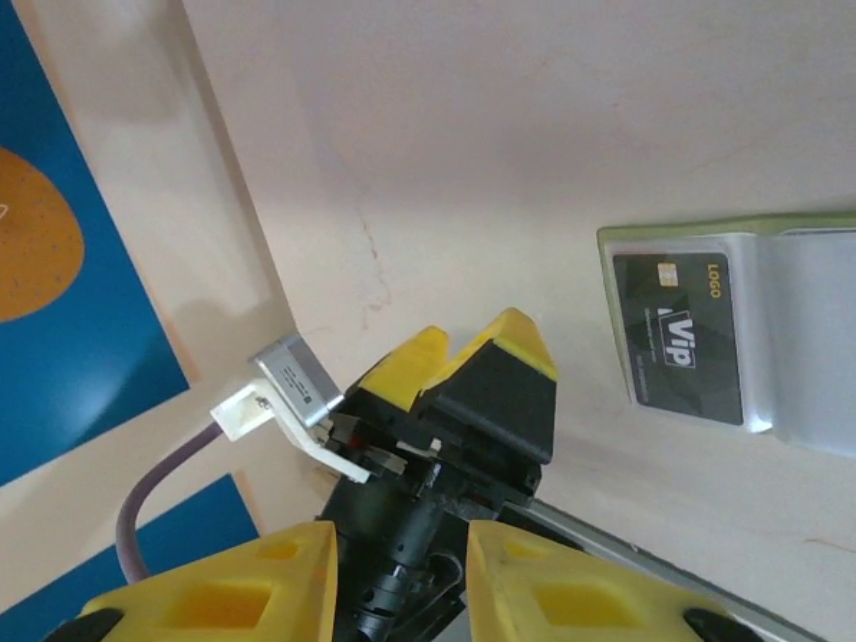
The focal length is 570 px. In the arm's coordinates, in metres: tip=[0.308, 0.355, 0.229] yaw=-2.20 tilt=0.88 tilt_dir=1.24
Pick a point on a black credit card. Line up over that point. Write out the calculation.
Black credit card: at (678, 338)
Spot straight below the gripper: (852, 189)
Gap right in the picture ≈ -0.033 m
Gap up in the picture ≈ -0.084 m
Picture right, in the arm's axes = (cos(yaw), sin(yaw)) = (cos(-2.20), sin(-2.20)) = (-0.589, -0.808)
Picture up, in the arm's axes = (-sin(yaw), cos(yaw)) = (0.808, -0.589)
Move = gap right · picture right + gap up · picture up = -0.033 · (-0.589, -0.808) + (-0.084) · (0.808, -0.589) = (-0.048, 0.076) m
Target = tip + move = (0.308, 0.355) + (-0.048, 0.076) = (0.260, 0.431) m
Length of the move = √((-0.048)² + 0.076²) = 0.090 m
Lined up before the move (within 0.02 m)? 0.090 ≥ 0.02, so no
